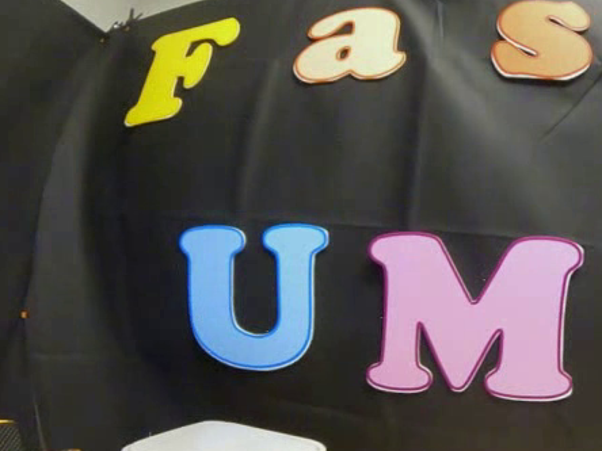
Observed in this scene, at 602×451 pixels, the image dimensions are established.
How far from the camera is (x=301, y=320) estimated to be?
763 millimetres

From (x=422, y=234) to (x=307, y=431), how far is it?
47.6cm

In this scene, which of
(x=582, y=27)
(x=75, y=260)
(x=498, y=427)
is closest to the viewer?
(x=498, y=427)

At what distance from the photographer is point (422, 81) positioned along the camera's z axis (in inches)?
29.70

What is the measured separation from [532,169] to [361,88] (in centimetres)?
37.1

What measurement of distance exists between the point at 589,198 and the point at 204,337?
779mm

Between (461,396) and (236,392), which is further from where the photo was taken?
(236,392)

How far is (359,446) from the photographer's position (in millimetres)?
697

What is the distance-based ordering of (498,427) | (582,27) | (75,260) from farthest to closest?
(75,260) → (582,27) → (498,427)

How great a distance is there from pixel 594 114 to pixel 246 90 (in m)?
0.704

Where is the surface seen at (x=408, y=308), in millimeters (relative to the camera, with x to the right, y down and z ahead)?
(176, 155, 683)

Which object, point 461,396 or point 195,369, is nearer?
point 461,396

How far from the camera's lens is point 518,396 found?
583 millimetres

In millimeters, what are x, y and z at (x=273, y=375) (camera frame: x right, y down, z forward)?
(-66, 318, 784)

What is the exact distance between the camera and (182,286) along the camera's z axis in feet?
2.883

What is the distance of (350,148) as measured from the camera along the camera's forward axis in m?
0.786

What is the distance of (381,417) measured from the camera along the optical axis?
682 mm

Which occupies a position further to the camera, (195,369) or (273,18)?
(273,18)

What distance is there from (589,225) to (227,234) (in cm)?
65.9

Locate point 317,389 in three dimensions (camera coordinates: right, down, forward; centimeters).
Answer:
(1.8, 33.6, 74.1)

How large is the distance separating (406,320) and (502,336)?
0.164 meters

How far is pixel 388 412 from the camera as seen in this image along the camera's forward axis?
2.225 ft

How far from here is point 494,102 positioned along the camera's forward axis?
2.287ft
